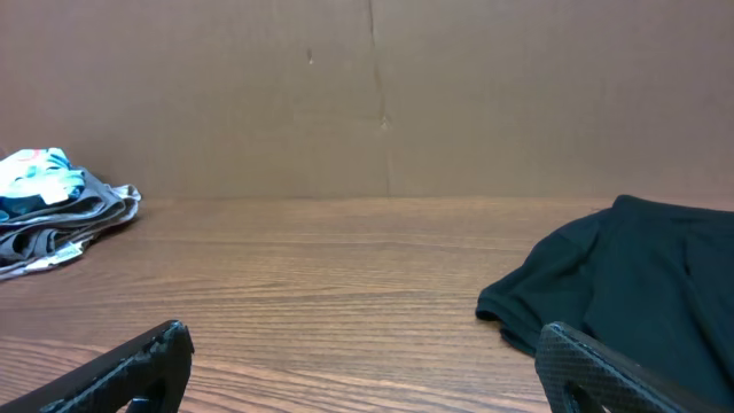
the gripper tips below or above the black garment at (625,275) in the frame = below
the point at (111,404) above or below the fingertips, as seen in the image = below
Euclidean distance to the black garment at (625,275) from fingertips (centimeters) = 38.1
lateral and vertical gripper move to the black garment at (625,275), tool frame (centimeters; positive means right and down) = 26.0, 14.7
